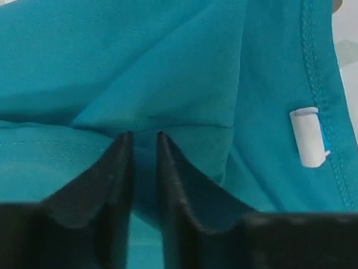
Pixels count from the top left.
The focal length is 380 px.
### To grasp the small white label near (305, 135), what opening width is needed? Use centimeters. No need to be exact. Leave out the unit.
1

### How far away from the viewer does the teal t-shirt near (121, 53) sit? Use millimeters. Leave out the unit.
170

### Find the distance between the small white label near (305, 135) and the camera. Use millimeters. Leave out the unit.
166

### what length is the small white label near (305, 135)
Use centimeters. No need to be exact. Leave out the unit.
3

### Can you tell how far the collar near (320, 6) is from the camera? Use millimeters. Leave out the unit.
157

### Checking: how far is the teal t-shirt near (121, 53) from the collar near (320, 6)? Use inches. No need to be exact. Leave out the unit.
3

